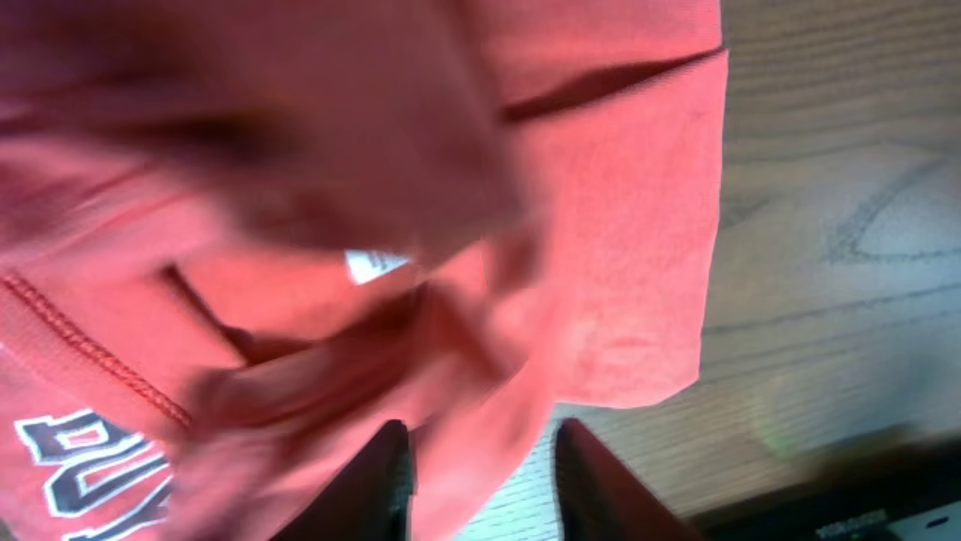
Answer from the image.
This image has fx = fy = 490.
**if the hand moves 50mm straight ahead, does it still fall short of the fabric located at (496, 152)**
Yes

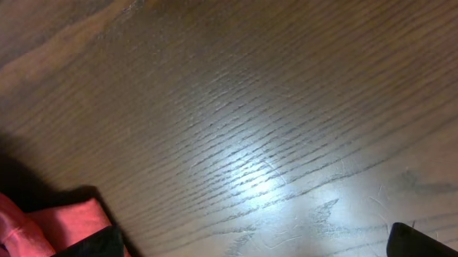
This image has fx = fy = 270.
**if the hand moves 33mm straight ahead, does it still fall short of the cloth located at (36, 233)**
Yes

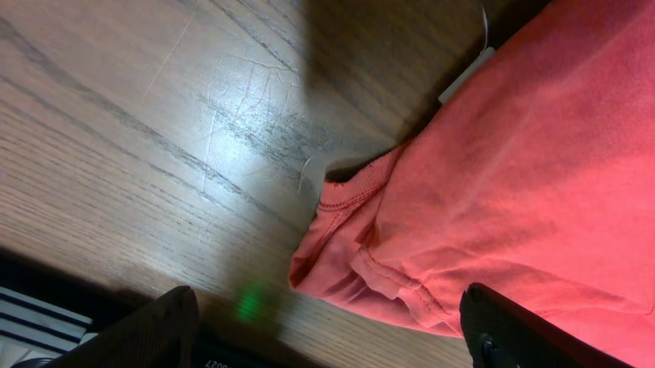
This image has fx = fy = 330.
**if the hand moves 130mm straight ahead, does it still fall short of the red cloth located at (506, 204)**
No

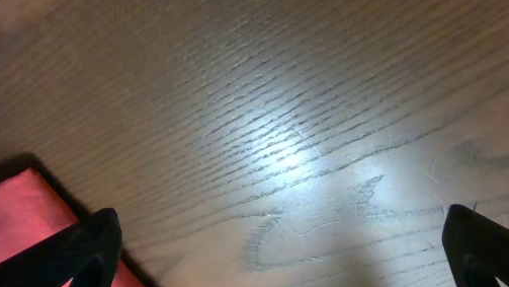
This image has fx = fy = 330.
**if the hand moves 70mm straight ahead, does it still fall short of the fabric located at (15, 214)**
Yes

